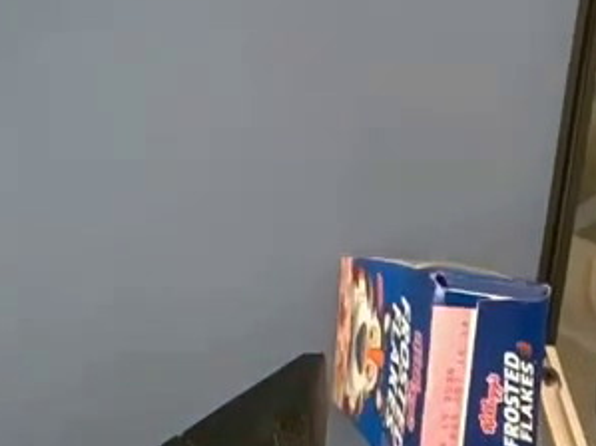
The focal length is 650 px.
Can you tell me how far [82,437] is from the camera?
0.280 meters

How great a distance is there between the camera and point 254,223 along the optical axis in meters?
0.293

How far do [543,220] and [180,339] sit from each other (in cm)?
18.6

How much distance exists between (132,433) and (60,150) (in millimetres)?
120

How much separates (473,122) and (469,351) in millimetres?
157

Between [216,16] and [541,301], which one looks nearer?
[541,301]

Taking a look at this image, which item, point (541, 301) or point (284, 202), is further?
point (284, 202)

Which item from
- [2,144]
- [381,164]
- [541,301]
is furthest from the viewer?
[381,164]

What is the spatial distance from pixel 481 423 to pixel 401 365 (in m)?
0.037

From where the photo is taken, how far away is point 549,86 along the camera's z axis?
32.0 cm

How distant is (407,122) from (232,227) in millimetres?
95

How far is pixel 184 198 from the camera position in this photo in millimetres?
288

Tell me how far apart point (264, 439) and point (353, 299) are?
0.208 metres

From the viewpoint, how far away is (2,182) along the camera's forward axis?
0.903ft

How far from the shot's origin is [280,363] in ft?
0.969

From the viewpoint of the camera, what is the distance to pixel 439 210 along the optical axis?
309 millimetres

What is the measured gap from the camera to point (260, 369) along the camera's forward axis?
11.56 inches

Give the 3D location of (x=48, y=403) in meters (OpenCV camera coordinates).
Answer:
(-0.100, 0.074, 0.278)

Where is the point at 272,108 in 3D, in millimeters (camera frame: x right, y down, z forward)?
(-10, -50, 295)

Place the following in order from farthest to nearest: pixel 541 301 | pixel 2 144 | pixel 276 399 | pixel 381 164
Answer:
1. pixel 381 164
2. pixel 2 144
3. pixel 541 301
4. pixel 276 399

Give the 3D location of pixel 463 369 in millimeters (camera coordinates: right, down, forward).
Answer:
(50, 44, 187)

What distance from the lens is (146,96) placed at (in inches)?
11.23

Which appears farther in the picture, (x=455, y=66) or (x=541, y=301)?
(x=455, y=66)
